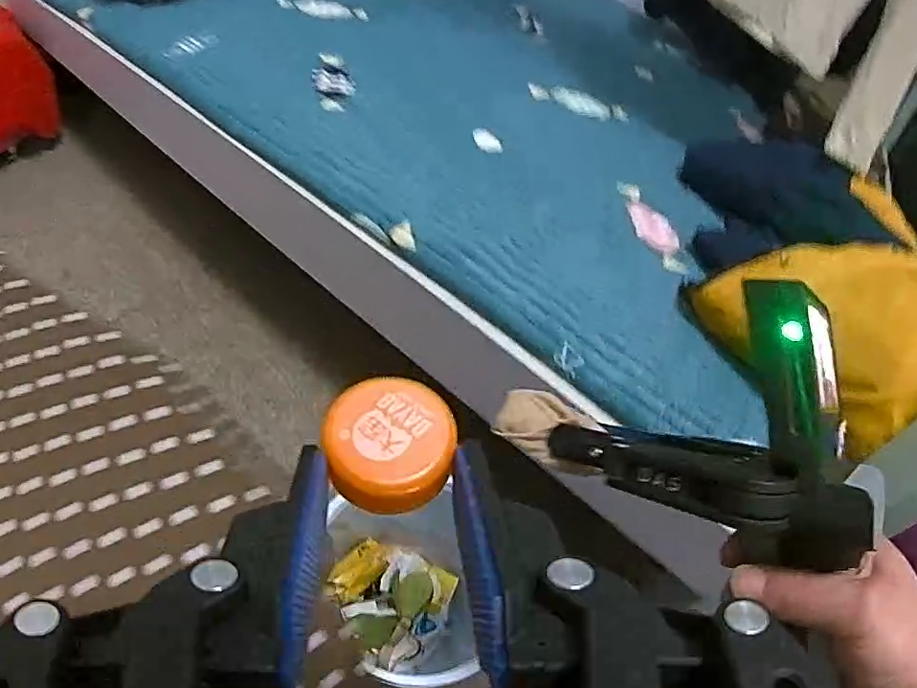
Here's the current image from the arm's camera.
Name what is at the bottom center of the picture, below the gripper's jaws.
It is a bin with wrappers and other trash in it.
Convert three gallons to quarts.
12 quarts
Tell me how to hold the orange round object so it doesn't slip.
Grip its sides evenly and firmly.
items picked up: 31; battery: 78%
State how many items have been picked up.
31 items have been picked up.
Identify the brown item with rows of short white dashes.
It looks like a patterned rug or mat on the floor.
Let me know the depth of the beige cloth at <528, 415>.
0.317m
